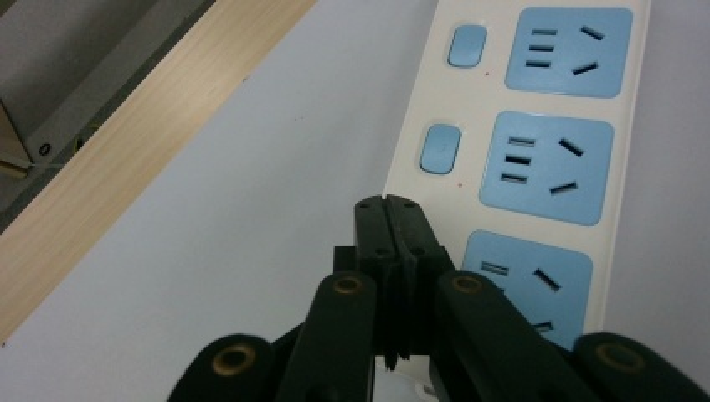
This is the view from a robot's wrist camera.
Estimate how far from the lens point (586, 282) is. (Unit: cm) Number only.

10.1

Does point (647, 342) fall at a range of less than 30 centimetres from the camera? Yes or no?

yes

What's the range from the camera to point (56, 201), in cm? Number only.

25.2

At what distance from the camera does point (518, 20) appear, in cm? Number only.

13.0

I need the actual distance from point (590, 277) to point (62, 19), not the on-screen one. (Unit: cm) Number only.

211.3

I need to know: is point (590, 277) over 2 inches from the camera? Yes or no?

yes

